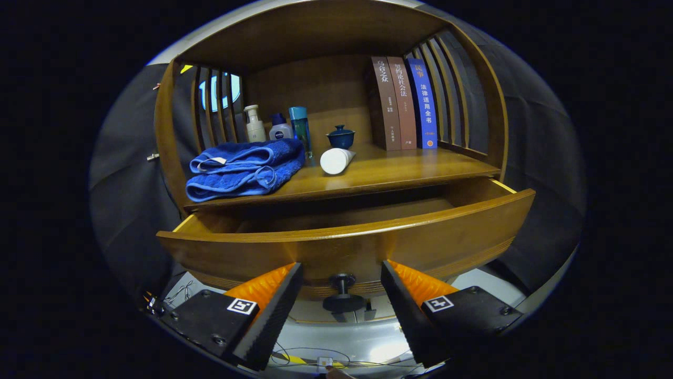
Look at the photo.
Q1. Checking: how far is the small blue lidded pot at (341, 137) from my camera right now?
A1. 386mm

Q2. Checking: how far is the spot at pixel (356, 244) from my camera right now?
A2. 129mm

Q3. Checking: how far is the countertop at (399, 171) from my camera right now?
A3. 225mm

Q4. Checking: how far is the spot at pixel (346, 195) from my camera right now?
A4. 199mm

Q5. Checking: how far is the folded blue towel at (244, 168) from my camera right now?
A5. 204mm

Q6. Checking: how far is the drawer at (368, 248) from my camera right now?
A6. 131mm

